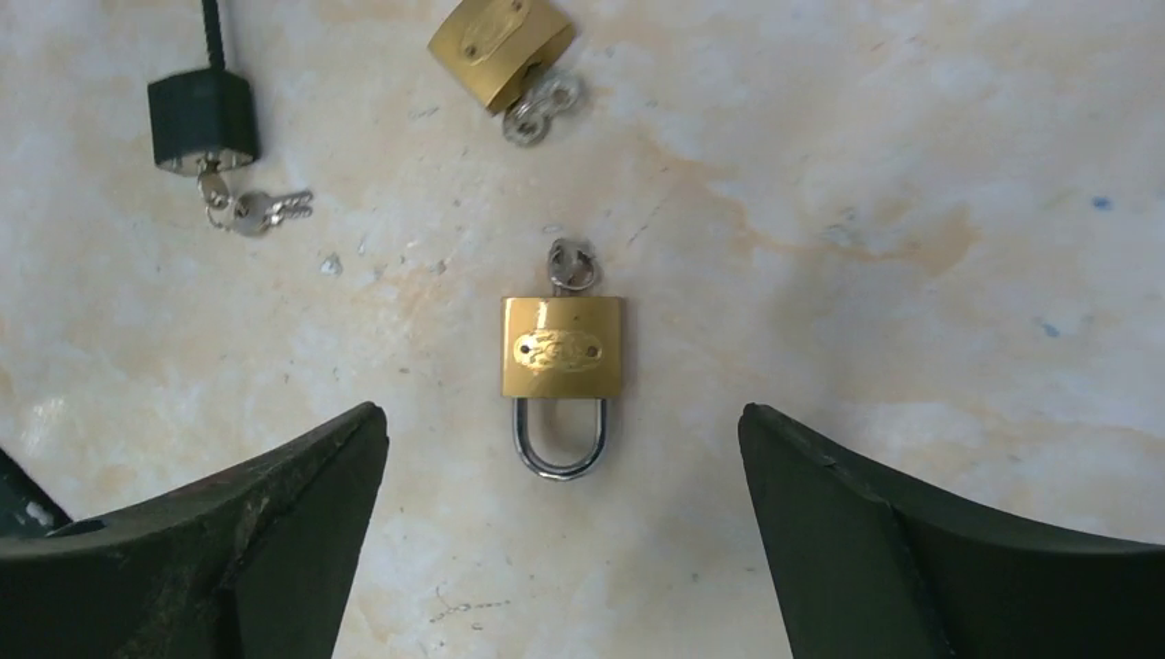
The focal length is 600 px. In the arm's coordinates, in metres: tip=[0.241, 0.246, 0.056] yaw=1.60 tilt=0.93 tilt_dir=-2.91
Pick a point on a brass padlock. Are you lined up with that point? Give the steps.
Brass padlock: at (563, 328)
Going straight down, the gripper lands at: (597, 405)
Offset right in the picture ≈ -0.009 m
Offset up in the picture ≈ 0.022 m
Picture right, in the arm's axes = (cos(yaw), sin(yaw)) = (cos(1.60), sin(1.60)) = (-0.029, 1.000)
Picture up, in the arm's axes = (-sin(yaw), cos(yaw)) = (-1.000, -0.029)
Move = offset right × picture right + offset up × picture up = -0.009 × (-0.029, 1.000) + 0.022 × (-1.000, -0.029) = (-0.022, -0.010) m
New position = tip + move = (0.241, 0.246) + (-0.022, -0.010) = (0.219, 0.236) m
Distance to move = √((-0.022)² + (-0.010)²) = 0.024 m
Lined up (within 0.02 m)? 0.024 ≥ 0.02, so no
